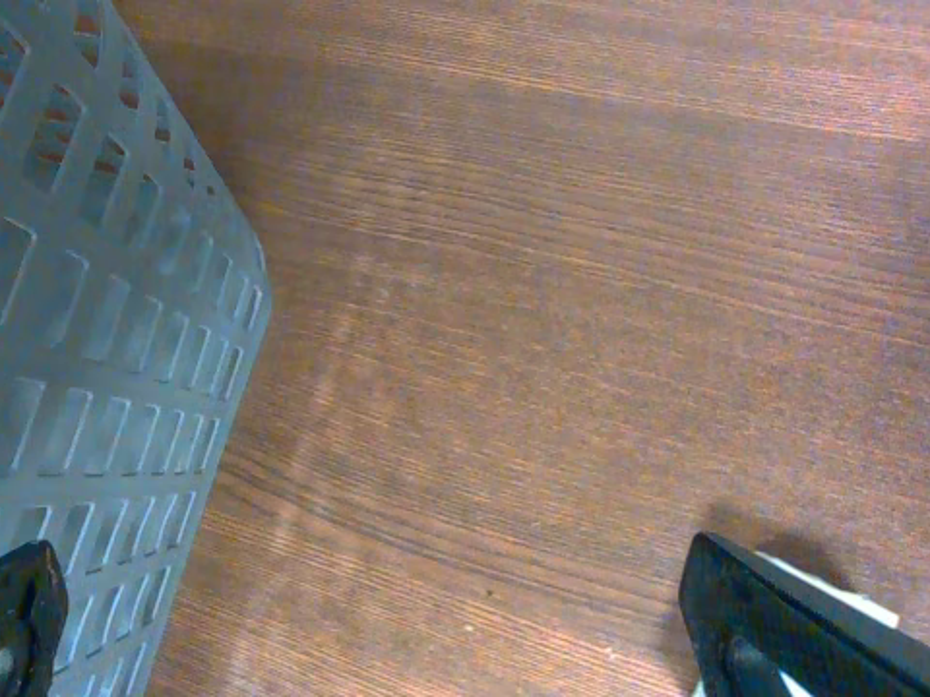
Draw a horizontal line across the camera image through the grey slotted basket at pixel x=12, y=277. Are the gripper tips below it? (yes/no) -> yes
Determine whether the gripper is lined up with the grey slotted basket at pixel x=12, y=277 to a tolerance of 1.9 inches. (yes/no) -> no
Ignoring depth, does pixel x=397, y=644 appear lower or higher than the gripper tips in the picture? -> lower
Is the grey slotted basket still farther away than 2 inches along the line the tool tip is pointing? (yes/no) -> yes
